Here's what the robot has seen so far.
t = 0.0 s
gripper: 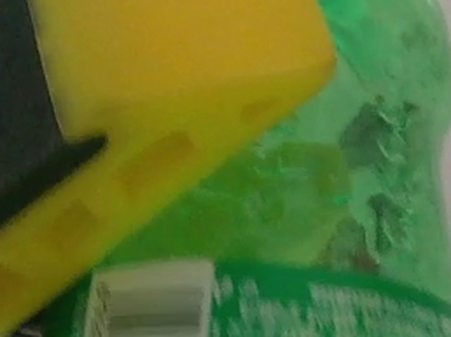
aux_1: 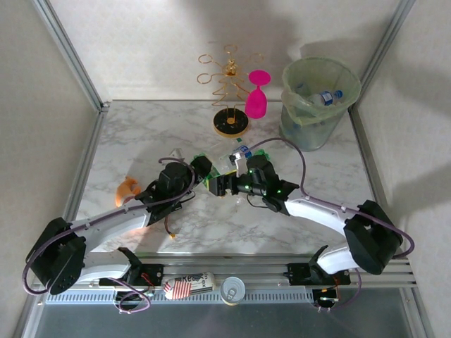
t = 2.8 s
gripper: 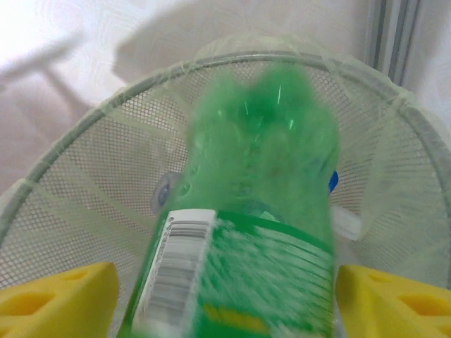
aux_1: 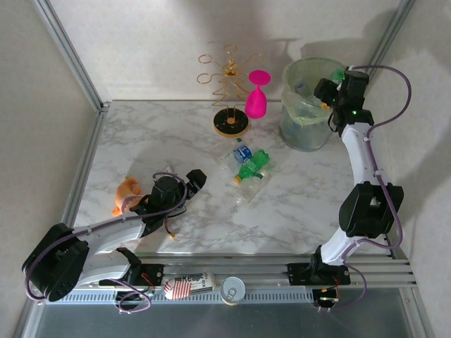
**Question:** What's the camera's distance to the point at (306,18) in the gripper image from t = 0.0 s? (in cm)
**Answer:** 8.3 centimetres

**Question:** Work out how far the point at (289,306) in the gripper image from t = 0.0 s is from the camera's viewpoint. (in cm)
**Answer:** 7.7 centimetres

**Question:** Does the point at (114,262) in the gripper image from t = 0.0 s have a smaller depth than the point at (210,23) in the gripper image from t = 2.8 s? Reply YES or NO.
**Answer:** YES

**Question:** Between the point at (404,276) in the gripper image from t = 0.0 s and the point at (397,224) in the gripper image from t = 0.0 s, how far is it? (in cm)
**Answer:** 0.7 centimetres

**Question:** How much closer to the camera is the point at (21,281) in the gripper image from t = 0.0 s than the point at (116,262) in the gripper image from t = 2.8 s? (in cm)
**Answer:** 19.0 centimetres

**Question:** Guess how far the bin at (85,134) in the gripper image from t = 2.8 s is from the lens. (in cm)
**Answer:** 23.1 centimetres

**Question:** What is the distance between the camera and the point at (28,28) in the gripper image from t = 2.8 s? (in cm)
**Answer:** 24.0 centimetres

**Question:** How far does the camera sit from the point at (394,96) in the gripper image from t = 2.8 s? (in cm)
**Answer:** 14.4 centimetres

